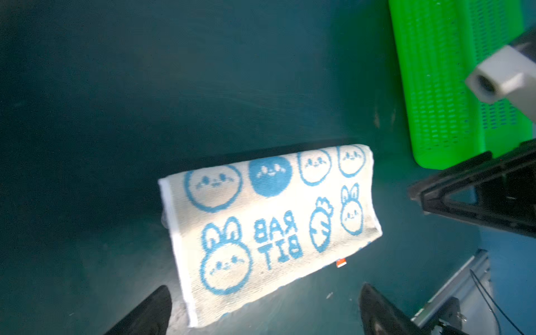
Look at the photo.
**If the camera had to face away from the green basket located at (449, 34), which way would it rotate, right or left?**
left

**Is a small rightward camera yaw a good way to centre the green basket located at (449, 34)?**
yes

